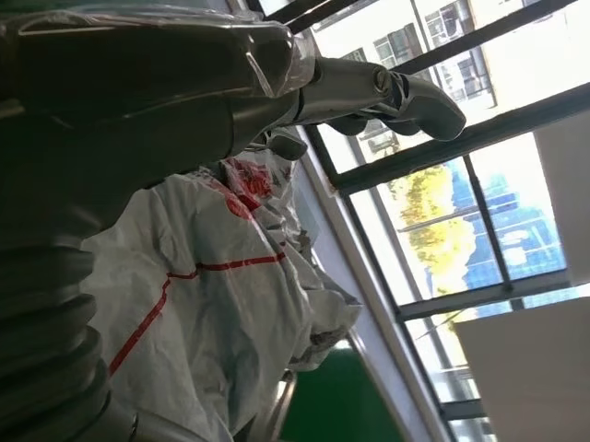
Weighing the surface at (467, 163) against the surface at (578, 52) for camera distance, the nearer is the surface at (578, 52).
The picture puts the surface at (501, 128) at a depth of 1.98 metres.
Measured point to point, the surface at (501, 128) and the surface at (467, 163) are 0.25 metres apart.
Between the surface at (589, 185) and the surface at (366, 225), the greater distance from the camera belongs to the surface at (366, 225).
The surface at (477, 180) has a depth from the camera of 2.16 metres.
